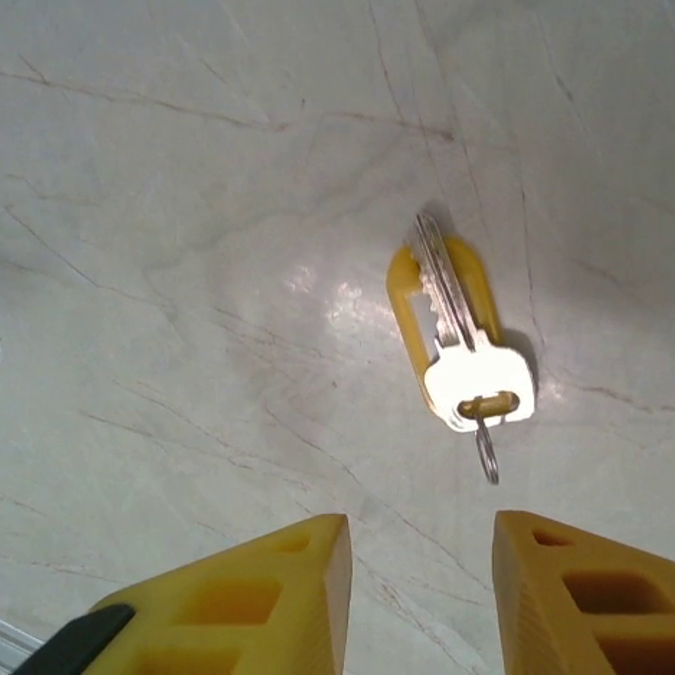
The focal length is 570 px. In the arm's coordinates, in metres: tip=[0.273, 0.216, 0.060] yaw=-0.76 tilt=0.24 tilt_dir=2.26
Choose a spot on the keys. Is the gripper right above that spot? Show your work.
Keys: at (461, 346)
Spot straight below the gripper: (464, 400)
Error right in the image: about -0.002 m
Error up in the image: about 0.013 m
Image right, in the arm's axes = (cos(yaw), sin(yaw)) = (cos(-0.76), sin(-0.76)) = (0.725, -0.689)
Image up, in the arm's axes = (-sin(yaw), cos(yaw)) = (0.689, 0.725)
Move = error right * image right + error up * image up = -0.002 * (0.725, -0.689) + 0.013 * (0.689, 0.725) = (0.008, 0.011) m
Goal = tip + move = (0.273, 0.216) + (0.008, 0.011) = (0.281, 0.227) m
Distance to move = sqrt(0.008^2 + 0.011^2) = 0.014 m
Lined up (within 0.02 m)? 0.014 < 0.02, so yes
